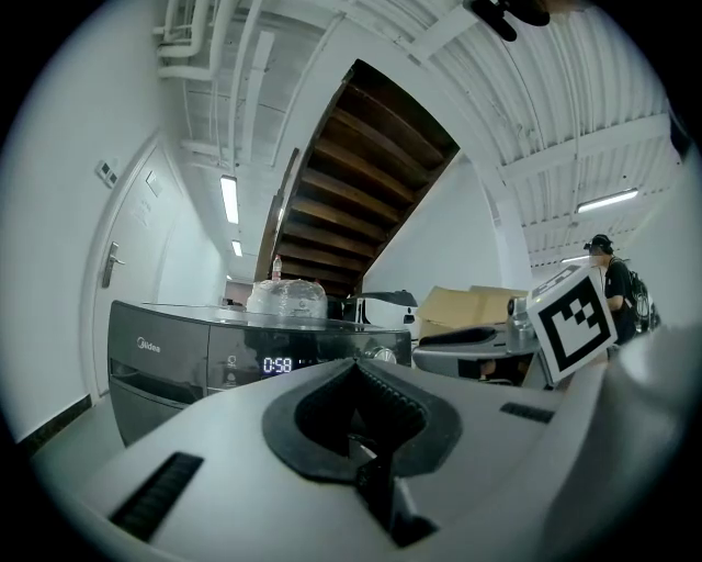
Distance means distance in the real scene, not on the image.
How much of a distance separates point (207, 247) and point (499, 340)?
3.900 meters

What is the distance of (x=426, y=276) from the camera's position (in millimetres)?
1584

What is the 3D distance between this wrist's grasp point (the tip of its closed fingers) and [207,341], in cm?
21.6

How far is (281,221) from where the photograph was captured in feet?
4.684

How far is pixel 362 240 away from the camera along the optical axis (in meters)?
2.043

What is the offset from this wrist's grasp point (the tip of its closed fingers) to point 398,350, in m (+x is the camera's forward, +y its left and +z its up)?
(0.212, -0.089, -0.096)

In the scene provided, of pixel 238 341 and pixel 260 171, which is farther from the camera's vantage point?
pixel 260 171

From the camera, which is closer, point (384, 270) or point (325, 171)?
point (325, 171)

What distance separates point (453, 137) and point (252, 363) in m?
1.893

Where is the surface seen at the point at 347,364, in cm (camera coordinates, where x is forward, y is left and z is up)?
(10.0, 0.3, -5.6)

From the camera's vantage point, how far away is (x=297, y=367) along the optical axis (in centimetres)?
22.1

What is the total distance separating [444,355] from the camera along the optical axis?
0.140 metres

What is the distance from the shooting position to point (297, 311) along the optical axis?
1051mm

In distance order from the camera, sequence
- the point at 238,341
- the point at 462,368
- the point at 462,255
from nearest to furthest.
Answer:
the point at 462,368, the point at 238,341, the point at 462,255

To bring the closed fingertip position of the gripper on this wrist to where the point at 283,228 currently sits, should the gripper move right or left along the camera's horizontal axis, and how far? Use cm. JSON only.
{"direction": "left", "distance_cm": 66.7}

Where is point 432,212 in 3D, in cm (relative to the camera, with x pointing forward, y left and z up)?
(158.6, -85.4, 70.5)

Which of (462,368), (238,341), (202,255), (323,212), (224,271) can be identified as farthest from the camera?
(224,271)

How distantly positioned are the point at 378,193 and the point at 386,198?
108mm

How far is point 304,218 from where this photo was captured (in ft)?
5.300

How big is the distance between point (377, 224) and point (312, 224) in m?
0.763

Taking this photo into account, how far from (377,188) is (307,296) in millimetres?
1237

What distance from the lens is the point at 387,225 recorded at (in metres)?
1.924

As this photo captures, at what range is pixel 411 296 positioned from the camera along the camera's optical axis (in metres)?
1.437

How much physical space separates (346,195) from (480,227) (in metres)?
1.236

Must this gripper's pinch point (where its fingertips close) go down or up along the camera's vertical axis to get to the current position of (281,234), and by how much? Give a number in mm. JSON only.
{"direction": "up", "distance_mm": 492}

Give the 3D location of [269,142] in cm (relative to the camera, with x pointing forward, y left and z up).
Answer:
(137.0, 88.8, 147.1)
